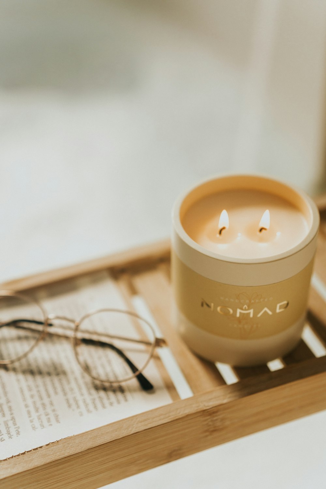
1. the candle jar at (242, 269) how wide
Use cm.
Around 8.4 cm, I'd say.
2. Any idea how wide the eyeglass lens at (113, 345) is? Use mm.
I'd say 49 mm.
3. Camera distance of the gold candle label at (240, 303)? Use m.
About 0.442 m.
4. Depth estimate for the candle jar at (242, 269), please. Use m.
Maybe 0.427 m.
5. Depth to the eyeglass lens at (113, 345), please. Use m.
It's about 0.524 m away.
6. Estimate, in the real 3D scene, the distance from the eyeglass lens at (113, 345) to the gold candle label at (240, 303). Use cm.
About 11.9 cm.
